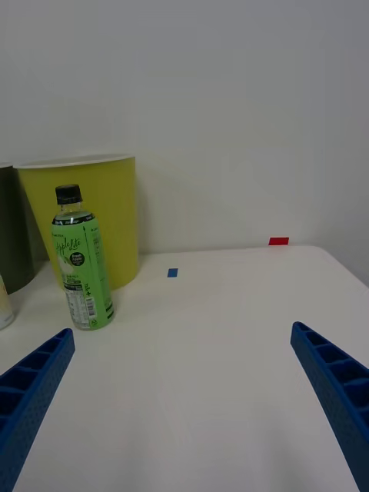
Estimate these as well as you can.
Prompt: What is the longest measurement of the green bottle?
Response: Around 206 mm.

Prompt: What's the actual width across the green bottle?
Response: Around 58 mm.

